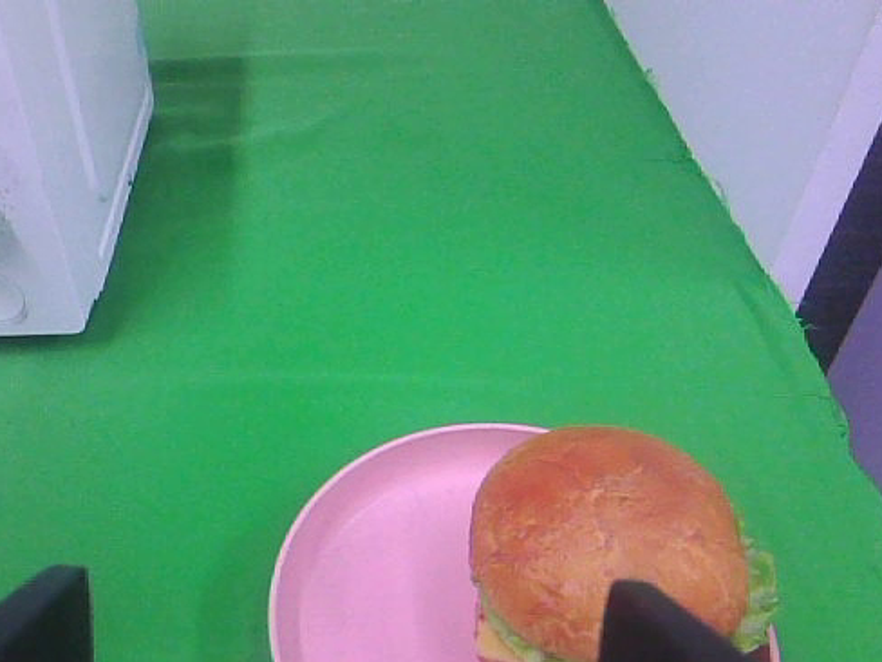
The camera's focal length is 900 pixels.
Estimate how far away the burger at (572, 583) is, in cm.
34.9
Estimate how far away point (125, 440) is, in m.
0.491
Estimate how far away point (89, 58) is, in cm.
55.1
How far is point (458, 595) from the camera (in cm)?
40.5
